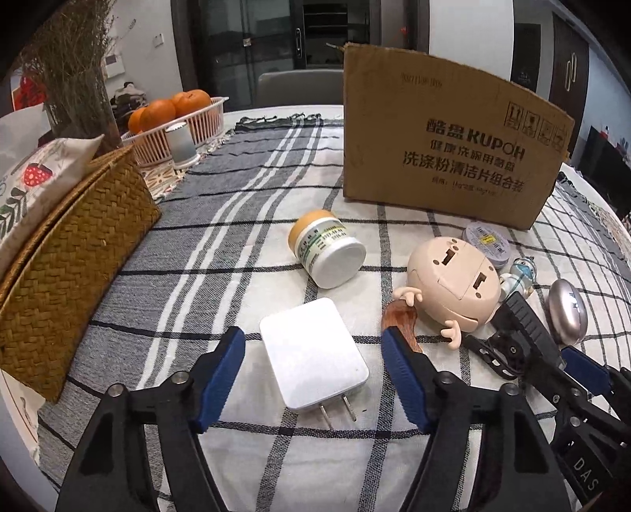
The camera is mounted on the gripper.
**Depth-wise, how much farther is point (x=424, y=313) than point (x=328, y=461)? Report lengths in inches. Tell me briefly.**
My estimate is 2.2 inches.

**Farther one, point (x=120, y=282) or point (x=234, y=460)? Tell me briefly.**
Point (x=120, y=282) is deeper.

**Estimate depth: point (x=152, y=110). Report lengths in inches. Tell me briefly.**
Close to 11.3 inches.

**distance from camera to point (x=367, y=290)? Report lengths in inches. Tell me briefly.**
Close to 6.4 inches.

